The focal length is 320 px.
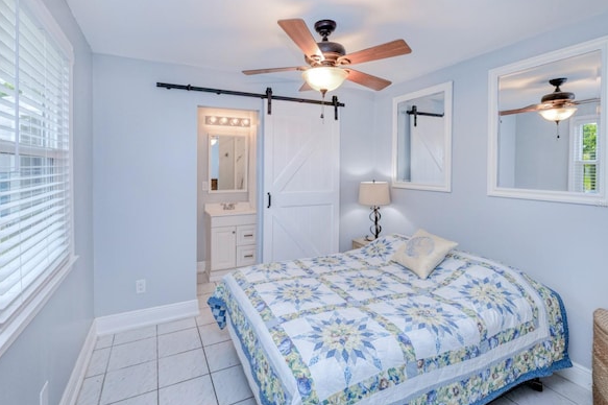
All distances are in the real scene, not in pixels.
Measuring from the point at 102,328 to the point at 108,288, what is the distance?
0.35 m

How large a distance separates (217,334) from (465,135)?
116 inches

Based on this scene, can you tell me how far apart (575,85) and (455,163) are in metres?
1.05

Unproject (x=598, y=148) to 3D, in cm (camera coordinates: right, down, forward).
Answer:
(196, -36, 215)

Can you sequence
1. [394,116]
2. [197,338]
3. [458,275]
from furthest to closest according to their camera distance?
[394,116]
[197,338]
[458,275]

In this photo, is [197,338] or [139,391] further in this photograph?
[197,338]

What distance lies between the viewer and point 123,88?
2931 mm

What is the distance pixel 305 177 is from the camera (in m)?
3.80

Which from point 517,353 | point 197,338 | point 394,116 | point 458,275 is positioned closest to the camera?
point 517,353

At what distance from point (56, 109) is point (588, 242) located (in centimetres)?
349

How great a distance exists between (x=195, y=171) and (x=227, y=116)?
1.65 m

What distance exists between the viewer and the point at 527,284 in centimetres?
219

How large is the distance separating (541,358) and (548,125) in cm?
167

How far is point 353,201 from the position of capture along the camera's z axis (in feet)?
13.6

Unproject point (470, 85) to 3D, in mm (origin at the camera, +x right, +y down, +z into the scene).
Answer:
(1523, -1070, 2943)

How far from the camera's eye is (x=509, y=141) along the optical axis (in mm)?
2680

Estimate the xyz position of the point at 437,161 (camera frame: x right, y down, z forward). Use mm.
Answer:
(1378, -424, 3322)

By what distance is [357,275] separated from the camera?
2.52 metres

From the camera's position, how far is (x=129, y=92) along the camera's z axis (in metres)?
2.96

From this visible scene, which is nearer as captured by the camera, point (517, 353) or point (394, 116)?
point (517, 353)

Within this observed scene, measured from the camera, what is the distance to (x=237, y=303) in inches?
86.2

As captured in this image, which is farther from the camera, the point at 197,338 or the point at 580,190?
the point at 197,338

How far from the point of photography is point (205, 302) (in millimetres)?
3612
